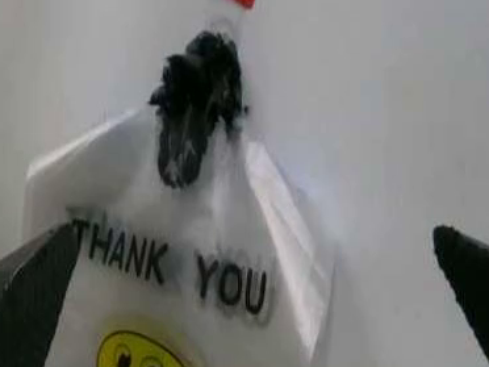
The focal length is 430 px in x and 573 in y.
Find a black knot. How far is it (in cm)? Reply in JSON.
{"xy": [193, 104], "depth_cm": 40.8}
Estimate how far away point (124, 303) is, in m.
0.417
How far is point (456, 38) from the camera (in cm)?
37.0
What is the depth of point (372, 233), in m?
0.386
